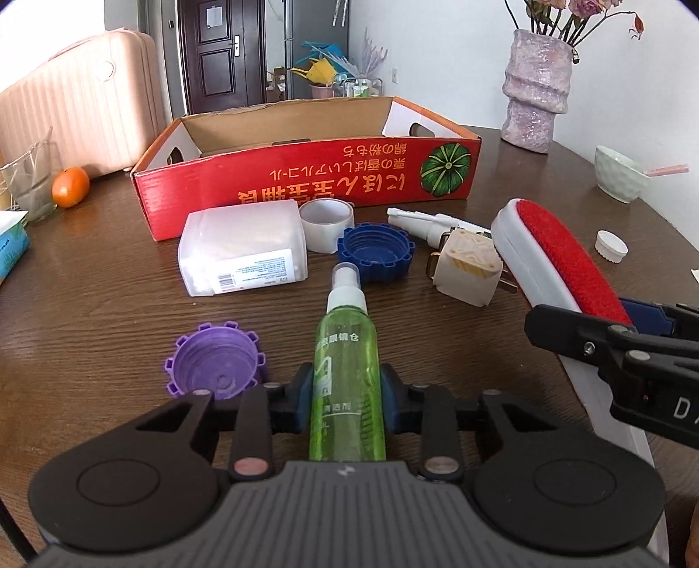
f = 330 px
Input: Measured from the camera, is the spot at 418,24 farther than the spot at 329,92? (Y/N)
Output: N
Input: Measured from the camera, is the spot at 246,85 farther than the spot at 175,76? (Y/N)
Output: Y
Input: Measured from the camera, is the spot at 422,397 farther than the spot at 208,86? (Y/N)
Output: N
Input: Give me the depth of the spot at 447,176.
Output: Roughly 30 cm from the viewpoint.
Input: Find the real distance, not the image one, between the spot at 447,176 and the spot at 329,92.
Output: Just about 231 cm.
